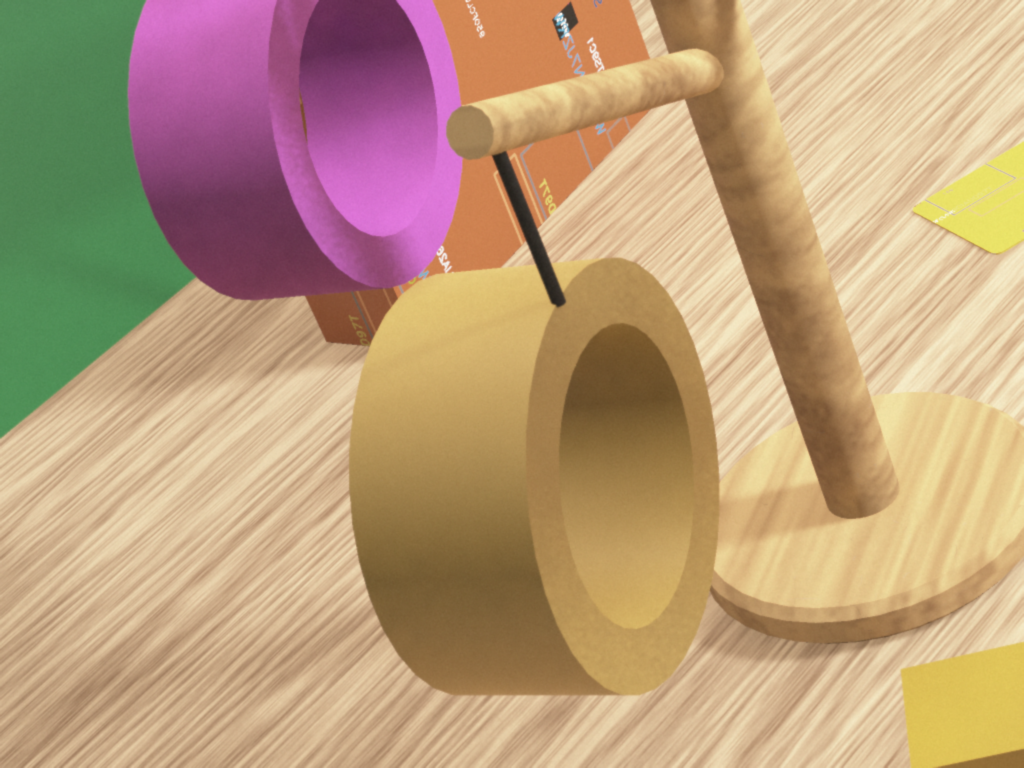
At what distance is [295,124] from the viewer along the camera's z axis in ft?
2.226

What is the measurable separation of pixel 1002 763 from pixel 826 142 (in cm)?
40.6

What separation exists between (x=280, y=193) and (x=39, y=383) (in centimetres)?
222.8

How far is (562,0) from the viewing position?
978 mm

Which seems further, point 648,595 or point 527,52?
point 527,52

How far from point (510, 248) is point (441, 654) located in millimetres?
395

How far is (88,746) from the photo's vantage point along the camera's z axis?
31.32 inches

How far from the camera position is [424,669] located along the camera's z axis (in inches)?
23.54

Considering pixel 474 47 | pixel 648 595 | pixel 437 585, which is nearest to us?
pixel 437 585

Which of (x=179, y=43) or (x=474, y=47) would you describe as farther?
(x=474, y=47)

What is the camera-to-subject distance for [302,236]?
684 millimetres

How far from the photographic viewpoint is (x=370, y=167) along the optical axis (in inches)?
29.79

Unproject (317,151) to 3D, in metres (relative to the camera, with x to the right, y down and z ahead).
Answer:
(-0.061, -0.073, 0.768)

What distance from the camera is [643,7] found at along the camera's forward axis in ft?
3.671

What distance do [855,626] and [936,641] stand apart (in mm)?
23

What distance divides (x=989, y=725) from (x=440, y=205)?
244 millimetres

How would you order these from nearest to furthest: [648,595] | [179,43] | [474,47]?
[648,595]
[179,43]
[474,47]

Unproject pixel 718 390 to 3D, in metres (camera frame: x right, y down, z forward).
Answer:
(0.071, 0.002, 0.839)

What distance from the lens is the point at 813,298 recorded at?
69.0 centimetres

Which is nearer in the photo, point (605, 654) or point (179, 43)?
point (605, 654)

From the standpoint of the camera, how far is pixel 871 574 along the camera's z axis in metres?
0.707

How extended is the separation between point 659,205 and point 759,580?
10.67 inches

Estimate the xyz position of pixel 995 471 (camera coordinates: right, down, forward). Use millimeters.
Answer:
(144, 26, 726)
